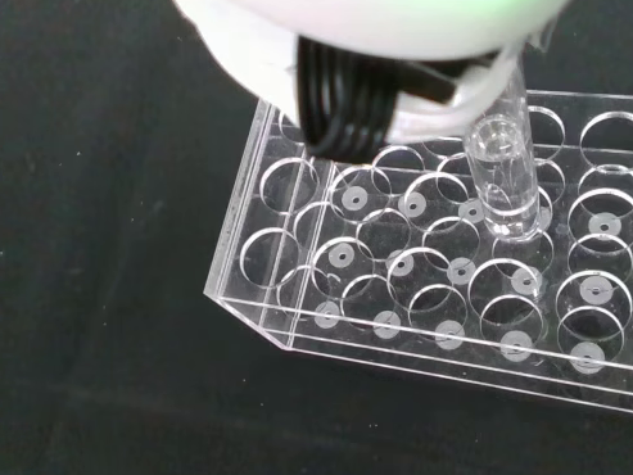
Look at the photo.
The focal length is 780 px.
Tell me which of the surface at (252, 195) and the surface at (91, 473) sits nearer to the lens.
the surface at (252, 195)
Could you estimate how far the surface at (145, 22) is from the camera?
~383 mm
How far is the surface at (185, 349) from the surface at (252, 195)?
~94 mm
Can you estimate how far the surface at (91, 473) is from the surface at (308, 397)?
~92 mm
camera to the surface at (308, 397) distance pls
~295 mm
